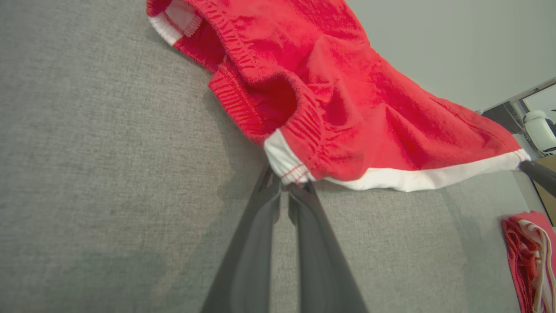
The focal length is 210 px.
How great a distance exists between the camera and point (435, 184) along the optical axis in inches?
8.38

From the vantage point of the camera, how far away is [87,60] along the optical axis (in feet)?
0.395

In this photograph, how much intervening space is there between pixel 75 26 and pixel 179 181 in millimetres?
120

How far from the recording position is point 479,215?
0.866 ft

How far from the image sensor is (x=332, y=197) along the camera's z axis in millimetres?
162

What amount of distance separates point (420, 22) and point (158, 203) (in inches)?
32.15

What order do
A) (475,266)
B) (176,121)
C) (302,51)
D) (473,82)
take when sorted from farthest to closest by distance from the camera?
(473,82) > (475,266) > (302,51) > (176,121)

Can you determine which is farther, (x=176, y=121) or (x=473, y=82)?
(x=473, y=82)

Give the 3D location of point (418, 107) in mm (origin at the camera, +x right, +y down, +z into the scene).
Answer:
(138, -41, 207)

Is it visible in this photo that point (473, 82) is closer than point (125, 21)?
No

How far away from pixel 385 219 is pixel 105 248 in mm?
191

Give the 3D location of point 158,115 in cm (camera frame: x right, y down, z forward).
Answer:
(-7.2, -2.0, 12.6)

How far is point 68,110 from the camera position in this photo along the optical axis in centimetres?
10.6

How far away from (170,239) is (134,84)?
0.307 feet

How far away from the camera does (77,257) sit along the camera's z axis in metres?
0.086

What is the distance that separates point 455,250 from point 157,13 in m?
0.333

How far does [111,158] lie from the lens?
4.19 inches

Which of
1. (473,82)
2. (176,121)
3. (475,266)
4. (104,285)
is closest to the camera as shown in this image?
(104,285)

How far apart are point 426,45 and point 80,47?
34.93 inches

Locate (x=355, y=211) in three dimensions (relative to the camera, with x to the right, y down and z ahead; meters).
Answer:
(0.061, 0.049, 0.167)

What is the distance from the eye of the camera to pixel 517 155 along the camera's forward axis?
0.184m

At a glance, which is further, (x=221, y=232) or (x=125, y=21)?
(x=125, y=21)

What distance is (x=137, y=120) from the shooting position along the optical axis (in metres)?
0.119
